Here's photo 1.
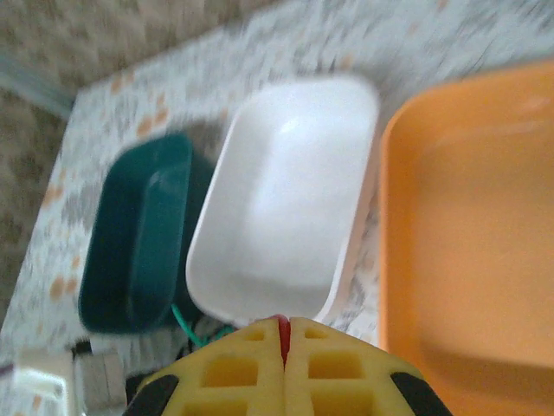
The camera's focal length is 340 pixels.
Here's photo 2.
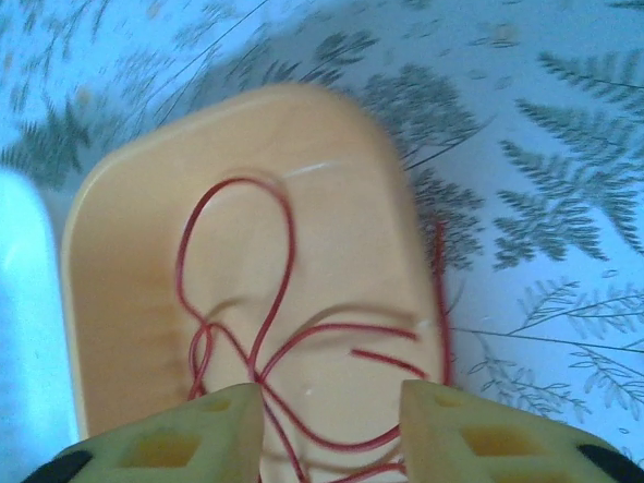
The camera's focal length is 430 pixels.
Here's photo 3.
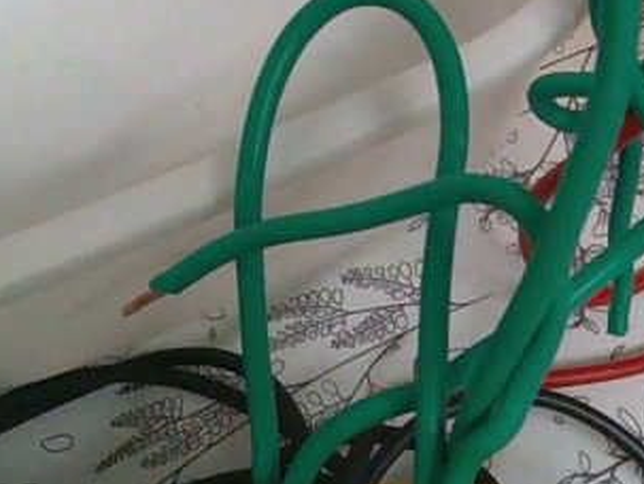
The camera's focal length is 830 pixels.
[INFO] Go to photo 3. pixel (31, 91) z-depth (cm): 18
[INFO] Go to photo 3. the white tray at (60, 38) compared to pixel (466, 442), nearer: pixel (466, 442)
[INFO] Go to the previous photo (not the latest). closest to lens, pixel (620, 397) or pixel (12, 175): pixel (620, 397)
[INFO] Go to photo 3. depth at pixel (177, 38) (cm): 18
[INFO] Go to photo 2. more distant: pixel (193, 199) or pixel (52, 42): pixel (52, 42)
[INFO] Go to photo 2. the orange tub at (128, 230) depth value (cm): 21
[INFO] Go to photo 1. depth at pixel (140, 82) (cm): 64
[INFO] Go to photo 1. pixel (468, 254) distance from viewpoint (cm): 27
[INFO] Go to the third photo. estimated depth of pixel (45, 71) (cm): 18
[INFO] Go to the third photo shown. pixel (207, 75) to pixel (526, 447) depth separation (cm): 3
